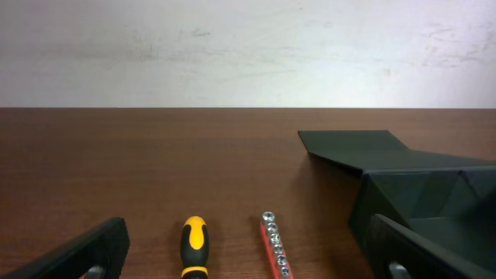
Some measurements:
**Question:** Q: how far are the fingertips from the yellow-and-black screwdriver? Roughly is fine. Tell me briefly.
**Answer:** Estimated at 18 cm.

